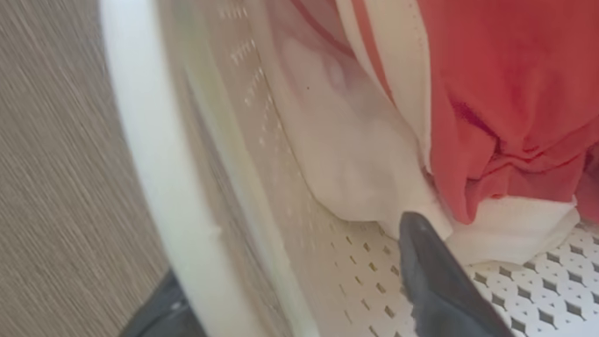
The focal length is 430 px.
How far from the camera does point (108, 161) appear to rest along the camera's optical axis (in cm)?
24.7

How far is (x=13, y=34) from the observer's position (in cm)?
22.3

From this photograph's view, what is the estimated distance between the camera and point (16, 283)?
0.863 ft

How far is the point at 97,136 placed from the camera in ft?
0.795

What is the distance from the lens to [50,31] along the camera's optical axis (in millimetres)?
224

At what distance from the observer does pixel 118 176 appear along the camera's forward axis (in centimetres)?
25.1

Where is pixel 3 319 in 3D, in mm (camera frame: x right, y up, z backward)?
(-182, -93, -269)

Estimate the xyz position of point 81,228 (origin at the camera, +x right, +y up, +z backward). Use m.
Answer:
(-0.128, -0.035, -0.257)

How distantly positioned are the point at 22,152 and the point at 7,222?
0.044 meters

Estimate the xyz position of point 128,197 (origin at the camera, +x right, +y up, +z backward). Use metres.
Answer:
(-0.099, -0.017, -0.255)

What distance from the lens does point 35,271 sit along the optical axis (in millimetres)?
262

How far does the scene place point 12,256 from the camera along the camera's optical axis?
0.845 ft

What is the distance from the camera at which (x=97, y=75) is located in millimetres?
232
